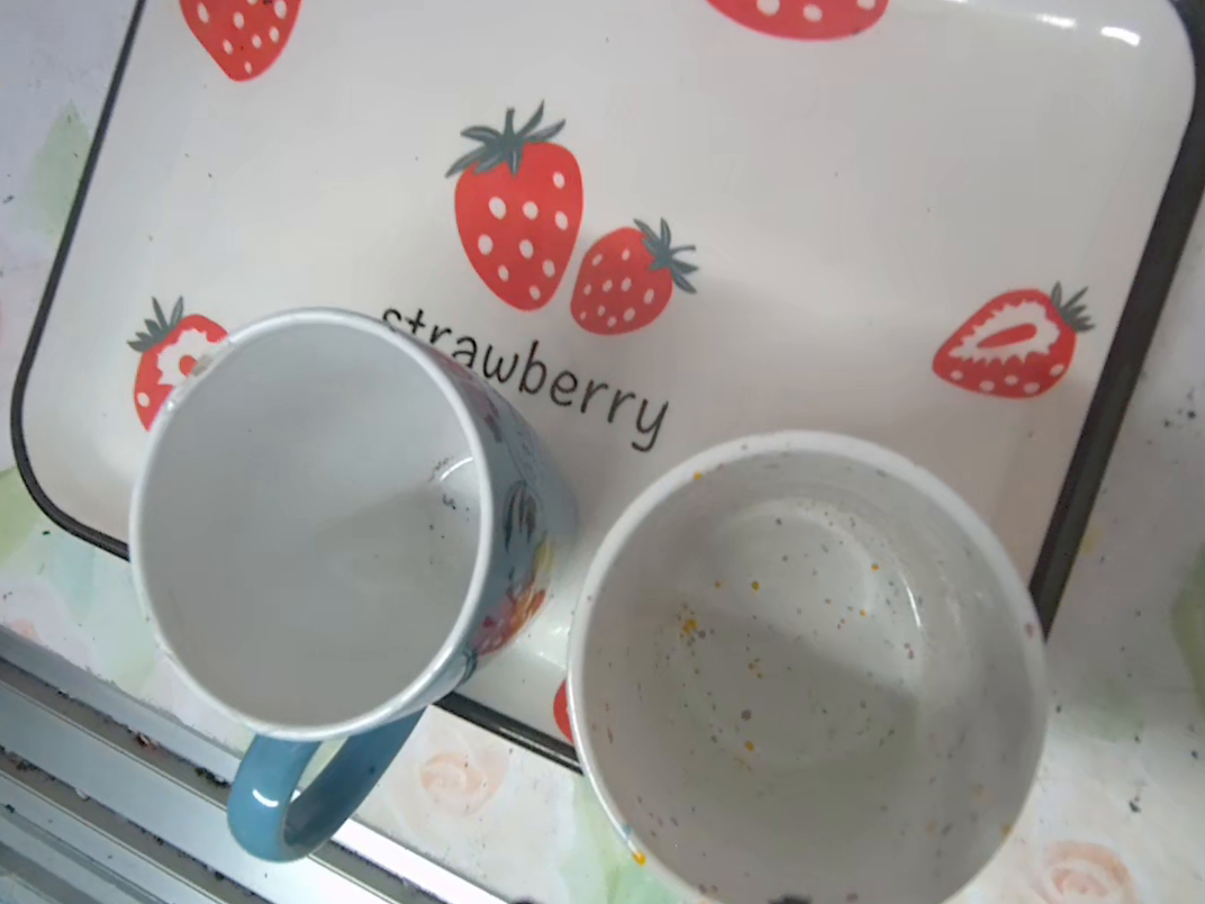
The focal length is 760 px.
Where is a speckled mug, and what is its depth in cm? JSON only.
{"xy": [806, 642], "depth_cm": 23.3}
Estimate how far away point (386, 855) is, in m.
0.264
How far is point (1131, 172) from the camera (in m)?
0.220
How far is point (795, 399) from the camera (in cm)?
24.0
